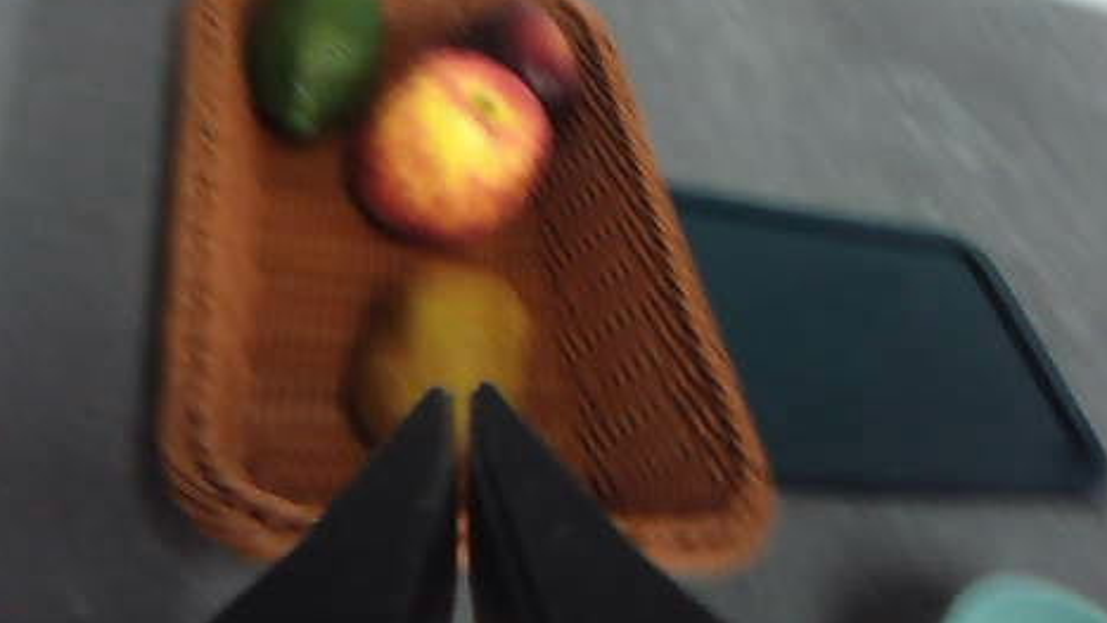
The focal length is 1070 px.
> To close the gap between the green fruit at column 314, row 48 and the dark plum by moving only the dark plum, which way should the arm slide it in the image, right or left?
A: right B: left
B
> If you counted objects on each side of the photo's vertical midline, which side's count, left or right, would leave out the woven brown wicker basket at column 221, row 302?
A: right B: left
A
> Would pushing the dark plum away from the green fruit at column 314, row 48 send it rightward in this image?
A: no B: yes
B
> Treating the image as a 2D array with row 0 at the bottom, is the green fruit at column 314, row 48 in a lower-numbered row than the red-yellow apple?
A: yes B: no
B
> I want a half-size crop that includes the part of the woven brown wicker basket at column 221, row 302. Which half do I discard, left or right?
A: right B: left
A
